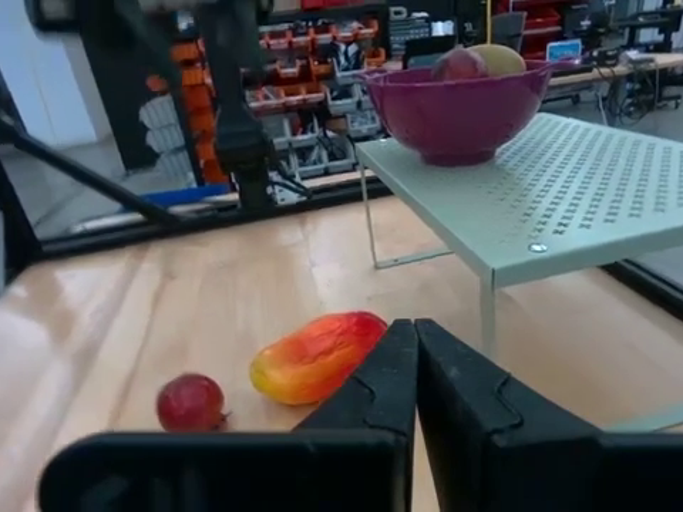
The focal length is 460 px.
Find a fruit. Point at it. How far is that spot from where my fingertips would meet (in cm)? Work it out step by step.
Where the fingertips would meet: at (411, 335), depth ≈ 10.9 cm
Fruit: at (302, 367), depth ≈ 35.4 cm
Forward = object depth - fingertip depth = 35.4 - 10.9 = 24.5 cm
Right of the fingertips ≈ -6.0 cm
Down from the fingertips ≈ 6.6 cm
Total distance = sqrt(forward^2 + right^2 + down^2) = sqrt(24.5^2 + (-6.0)^2 + 6.6^2) = 26.1 cm
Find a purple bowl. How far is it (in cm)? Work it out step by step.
Location: (451, 120)
Edges: (382, 120), (536, 111)
Span in the image = sqrt((536 - 382)^2 + (120 - 111)^2) = 154 px
Actual span ≈ 11.9 cm
Distance = focal length * actual span / span in the image = 460 * 11.9 / 154 = 35.5 cm
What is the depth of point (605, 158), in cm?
36.0
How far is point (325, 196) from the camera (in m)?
0.784
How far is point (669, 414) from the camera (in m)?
0.322
